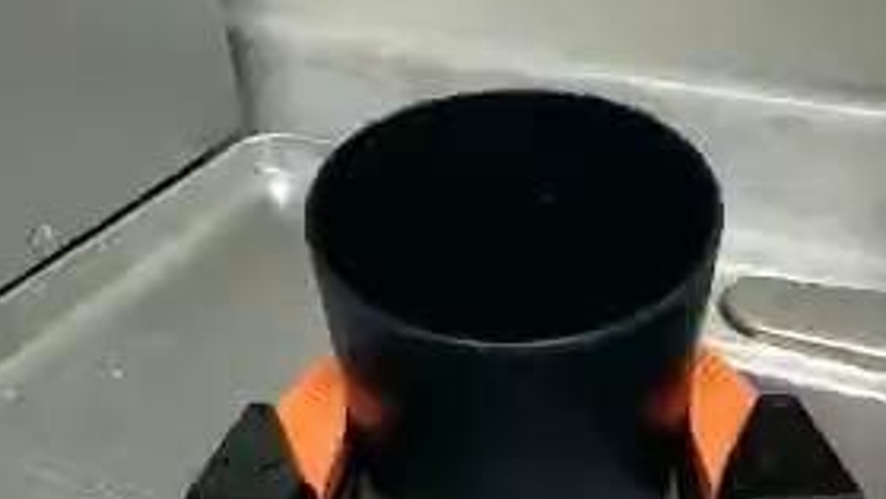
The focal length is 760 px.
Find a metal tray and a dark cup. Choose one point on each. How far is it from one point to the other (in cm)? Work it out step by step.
Metal tray: at (49, 427), depth ≈ 35.3 cm
Dark cup: at (516, 243), depth ≈ 19.1 cm
Gap across the image ≈ 23.4 cm
Depth gap = 35.3 - 19.1 = 16.2 cm
Total distance = √(gap across the image² + depth gap²) = √(23.4² + 16.2²) = 28.5 cm
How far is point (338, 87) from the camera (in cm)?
54.2
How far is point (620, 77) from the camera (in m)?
0.47
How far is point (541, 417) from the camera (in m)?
0.12
